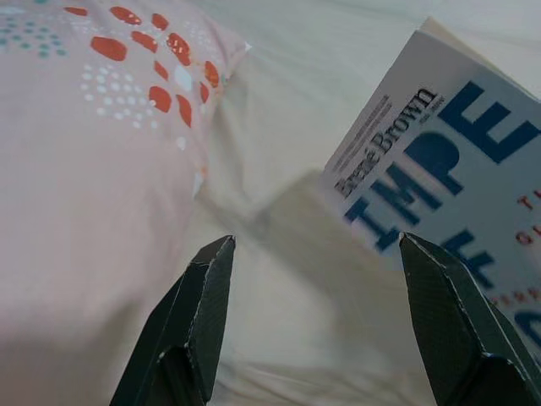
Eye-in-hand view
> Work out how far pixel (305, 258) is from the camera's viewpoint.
About 0.348 m
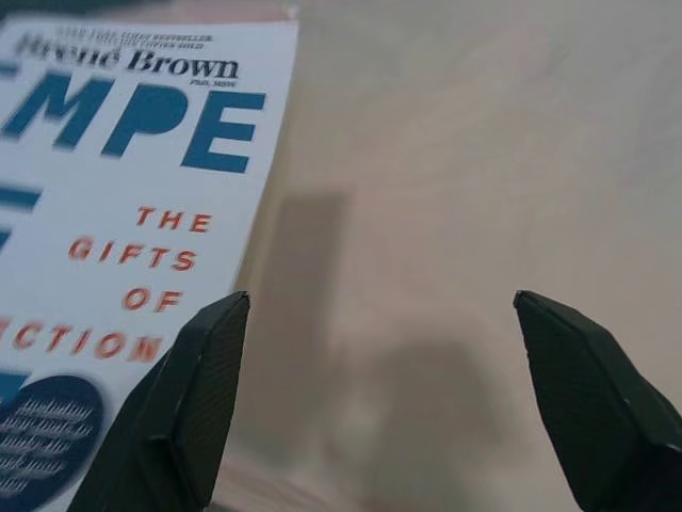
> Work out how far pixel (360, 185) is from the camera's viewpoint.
About 0.374 m
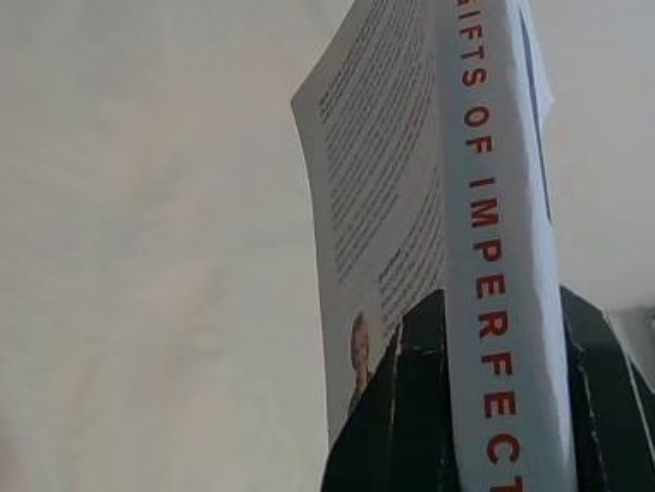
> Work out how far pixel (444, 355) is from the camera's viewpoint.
About 0.076 m
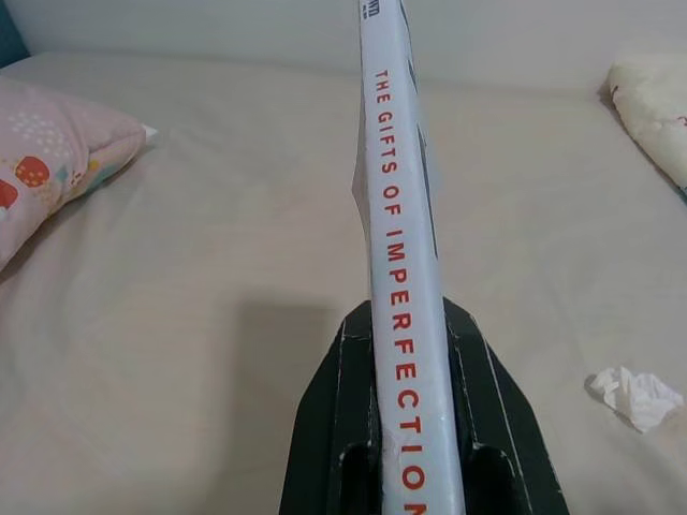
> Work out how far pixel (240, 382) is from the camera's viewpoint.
About 0.371 m
